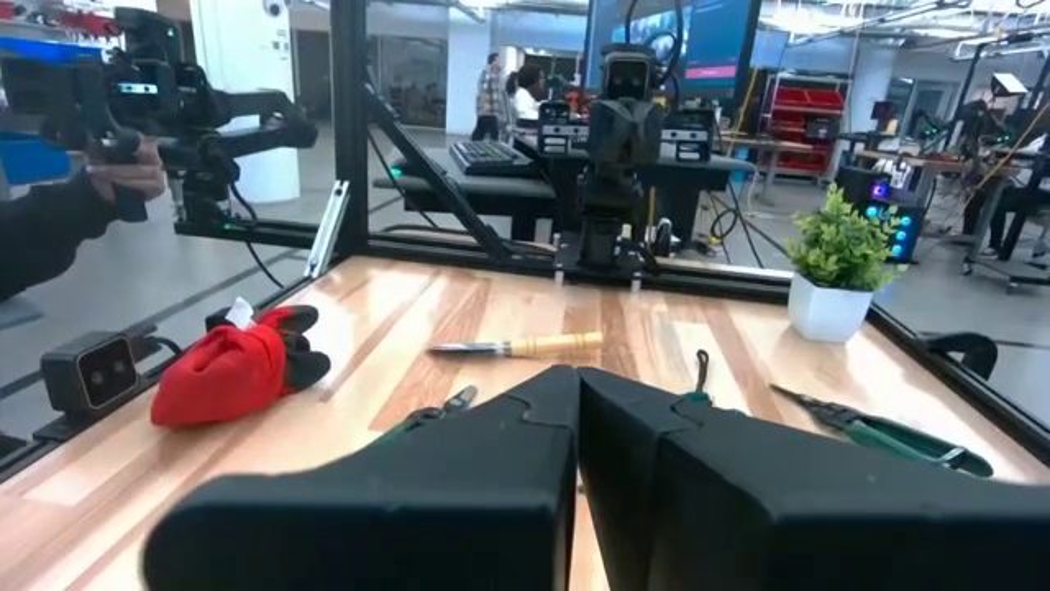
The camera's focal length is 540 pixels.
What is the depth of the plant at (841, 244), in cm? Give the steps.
True size ~ 9.8 cm
Edge pixels: (838, 288), (846, 200)
Size in the image = sqrt((846 - 838)**2 + (288 - 200)**2) = 88 px
Distance from the camera = focal length * true size / size in the image = 540 * 9.8 / 88 = 60.1 cm
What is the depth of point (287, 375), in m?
0.41
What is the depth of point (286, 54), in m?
3.80
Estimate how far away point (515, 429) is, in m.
0.06
